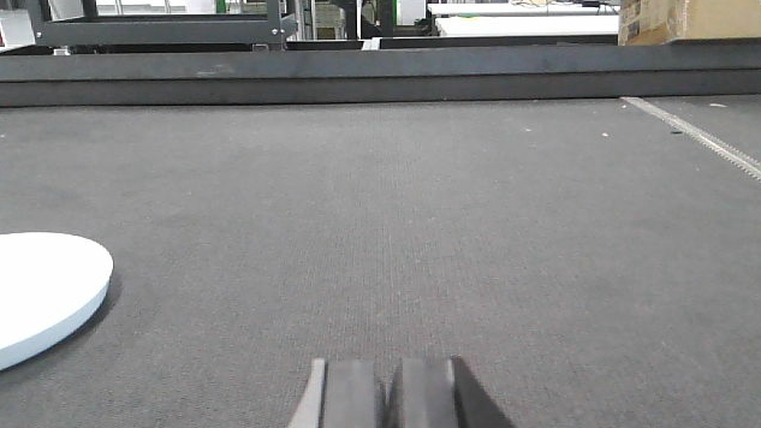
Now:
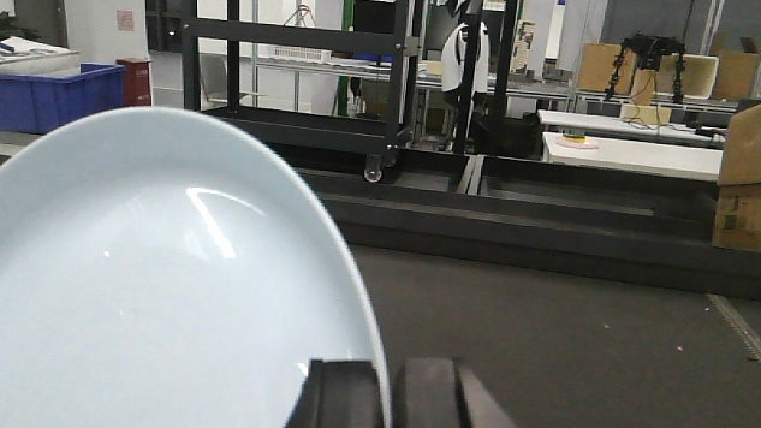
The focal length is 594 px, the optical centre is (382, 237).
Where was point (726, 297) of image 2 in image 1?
[640, 97]
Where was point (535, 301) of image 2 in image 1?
[451, 123]
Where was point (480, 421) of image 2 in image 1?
on the gripper
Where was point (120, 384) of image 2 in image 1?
out of view
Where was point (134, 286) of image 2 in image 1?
out of view
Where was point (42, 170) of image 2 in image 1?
out of view
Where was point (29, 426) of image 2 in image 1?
out of view
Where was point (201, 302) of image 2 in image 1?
out of view
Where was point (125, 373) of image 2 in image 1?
out of view
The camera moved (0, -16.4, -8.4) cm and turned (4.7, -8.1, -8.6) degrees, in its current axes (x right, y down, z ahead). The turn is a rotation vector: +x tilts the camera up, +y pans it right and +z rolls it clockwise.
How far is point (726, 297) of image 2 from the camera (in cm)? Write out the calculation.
Match in image 1: (640, 97)
Lens distortion: small
With the camera's turn undone = (640, 97) rotated by (-4.7, 8.1, 8.6) degrees = (758, 188)
Disparity in y = 188 - 297 = -109 px
Pixels from centre = 188 - 237 = -49 px
Depth = (focal length * move down - pixels from centre * move ahead) / disparity = (594 * (-16.4) - (-49) * (-8.4)) / (-109) = (-9741.6 - 411.6) / (-109) = -10153.2 / (-109) = 93.1 cm
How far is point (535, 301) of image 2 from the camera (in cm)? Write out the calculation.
Match in image 1: (451, 123)
Lens distortion: small
With the camera's turn undone = (451, 123) rotated by (-4.7, 8.1, 8.6) degrees = (550, 188)
Disparity in y = 188 - 301 = -113 px
Pixels from centre = 188 - 237 = -49 px
Depth = (focal length * move down - pixels from centre * move ahead) / disparity = (594 * (-16.4) - (-49) * (-8.4)) / (-113) = (-9741.6 - 411.6) / (-113) = -10153.2 / (-113) = 89.9 cm
